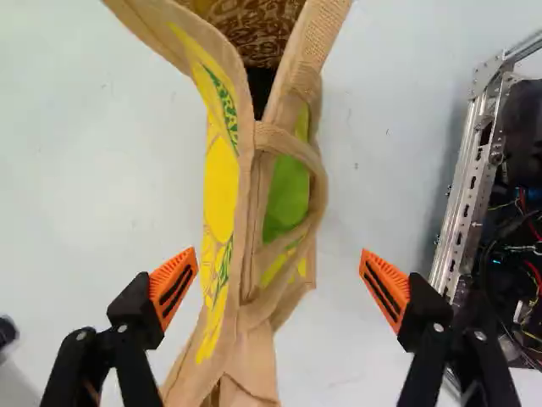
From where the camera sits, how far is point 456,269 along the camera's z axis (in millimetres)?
355

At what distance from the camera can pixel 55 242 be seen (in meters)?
0.44

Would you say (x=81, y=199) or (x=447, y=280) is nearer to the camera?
(x=447, y=280)

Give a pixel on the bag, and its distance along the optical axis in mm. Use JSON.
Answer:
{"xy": [222, 186], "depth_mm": 311}

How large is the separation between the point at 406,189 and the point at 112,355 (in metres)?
0.50

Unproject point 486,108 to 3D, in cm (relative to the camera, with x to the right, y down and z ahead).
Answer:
(35.8, -17.9, 33.8)

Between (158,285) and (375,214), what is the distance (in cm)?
41.8

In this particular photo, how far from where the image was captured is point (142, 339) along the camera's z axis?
10.6 cm

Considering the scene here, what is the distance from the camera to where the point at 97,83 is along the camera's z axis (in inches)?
16.65

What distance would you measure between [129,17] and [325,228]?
0.40 metres

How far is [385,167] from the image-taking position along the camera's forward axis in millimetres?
427

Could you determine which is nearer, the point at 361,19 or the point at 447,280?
the point at 447,280

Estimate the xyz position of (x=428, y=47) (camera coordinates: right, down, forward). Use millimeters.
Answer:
(312, -340, 409)

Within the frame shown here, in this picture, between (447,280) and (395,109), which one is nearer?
(447,280)

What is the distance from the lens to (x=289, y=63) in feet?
0.42

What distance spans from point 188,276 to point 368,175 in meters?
0.40

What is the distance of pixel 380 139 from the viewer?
1.387ft

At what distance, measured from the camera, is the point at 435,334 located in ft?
0.33
